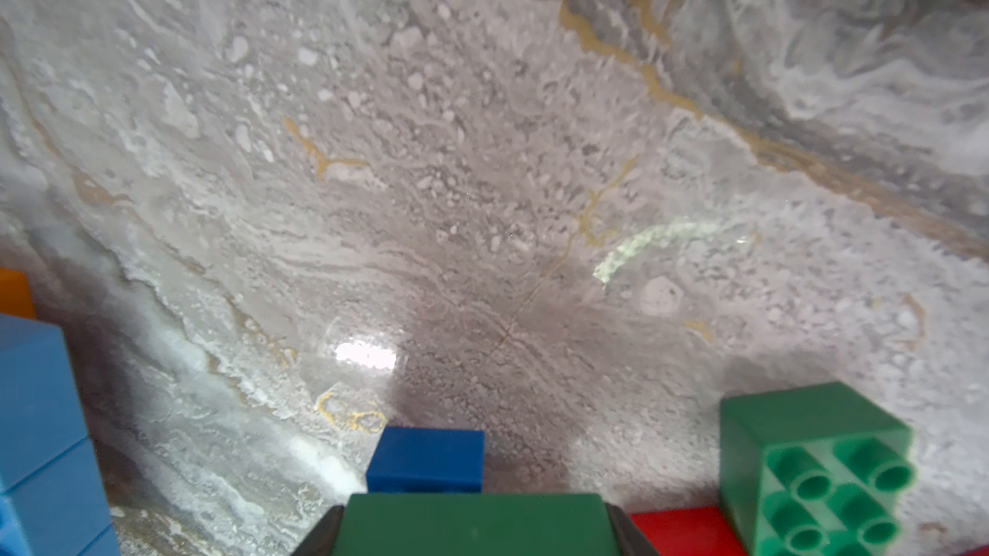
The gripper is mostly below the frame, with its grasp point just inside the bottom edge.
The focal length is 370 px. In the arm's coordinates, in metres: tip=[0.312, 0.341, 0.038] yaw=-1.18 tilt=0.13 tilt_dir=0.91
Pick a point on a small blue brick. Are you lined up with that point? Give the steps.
Small blue brick: at (425, 459)
Where the gripper would land: (473, 528)
Offset right in the picture: about -0.014 m
Offset up in the picture: about 0.010 m
Picture right, in the arm's axes = (cos(yaw), sin(yaw)) = (cos(-1.18), sin(-1.18)) = (0.381, -0.925)
Picture up, in the arm's axes = (-sin(yaw), cos(yaw)) = (0.925, 0.381)
Move = offset right * picture right + offset up * picture up = -0.014 * (0.381, -0.925) + 0.010 * (0.925, 0.381) = (0.004, 0.017) m
New position = tip + move = (0.312, 0.341) + (0.004, 0.017) = (0.316, 0.358) m
Distance to move = sqrt(0.004^2 + 0.017^2) = 0.017 m
Lined up (within 0.02 m)? 0.017 < 0.02, so yes
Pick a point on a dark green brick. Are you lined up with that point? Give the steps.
Dark green brick: at (474, 544)
Where the gripper would land: (473, 528)
Offset right in the picture: about 0.001 m
Offset up in the picture: about 0.009 m, ignoring height (the point only appears below the landing spot because of the viewpoint)
Picture right, in the arm's axes = (cos(yaw), sin(yaw)) = (cos(-1.18), sin(-1.18)) = (0.381, -0.925)
Picture up, in the arm's axes = (-sin(yaw), cos(yaw)) = (0.925, 0.381)
Move = offset right * picture right + offset up * picture up = 0.001 * (0.381, -0.925) + 0.009 * (0.925, 0.381) = (0.009, 0.003) m
New position = tip + move = (0.312, 0.341) + (0.009, 0.003) = (0.321, 0.344) m
Distance to move = sqrt(0.009^2 + 0.003^2) = 0.009 m
Lined up (within 0.02 m)? 0.009 < 0.02, so yes
